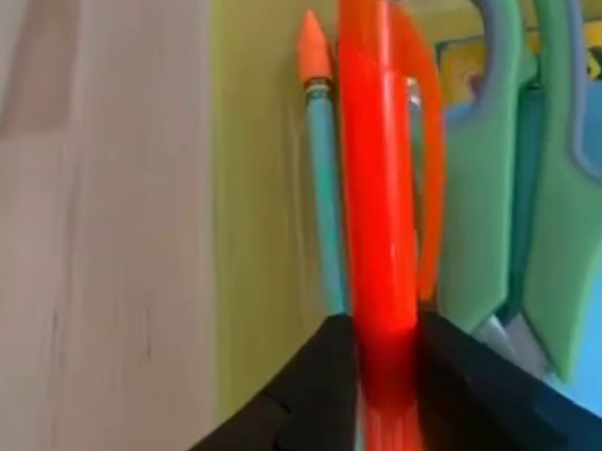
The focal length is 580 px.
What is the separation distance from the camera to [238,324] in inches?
6.71

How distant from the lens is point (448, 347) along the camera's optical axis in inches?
3.45

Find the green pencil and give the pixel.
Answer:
(322,185)

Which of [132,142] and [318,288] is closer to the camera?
[318,288]

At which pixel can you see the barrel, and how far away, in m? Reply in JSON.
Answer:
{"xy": [383, 318], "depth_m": 0.095}

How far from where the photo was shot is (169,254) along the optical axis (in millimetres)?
184

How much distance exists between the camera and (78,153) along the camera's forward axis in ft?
0.68

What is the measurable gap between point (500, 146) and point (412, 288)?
4.3 centimetres

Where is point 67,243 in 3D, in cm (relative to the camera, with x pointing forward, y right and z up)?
(19.7, -7.7, -0.6)

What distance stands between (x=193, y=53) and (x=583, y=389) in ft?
0.54

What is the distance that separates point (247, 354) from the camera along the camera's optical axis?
167mm

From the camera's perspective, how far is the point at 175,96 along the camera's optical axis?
204 millimetres

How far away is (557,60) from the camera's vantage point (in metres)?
0.12

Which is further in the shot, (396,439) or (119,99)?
(119,99)

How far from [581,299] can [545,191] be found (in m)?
0.02

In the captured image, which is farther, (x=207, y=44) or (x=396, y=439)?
(x=207, y=44)

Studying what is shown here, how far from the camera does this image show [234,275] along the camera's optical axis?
175 millimetres

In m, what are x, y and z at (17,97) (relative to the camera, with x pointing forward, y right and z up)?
(0.224, -0.106, 0.047)

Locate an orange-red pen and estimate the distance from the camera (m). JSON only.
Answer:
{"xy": [380, 148], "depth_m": 0.097}

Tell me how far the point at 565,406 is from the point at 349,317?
0.04 metres
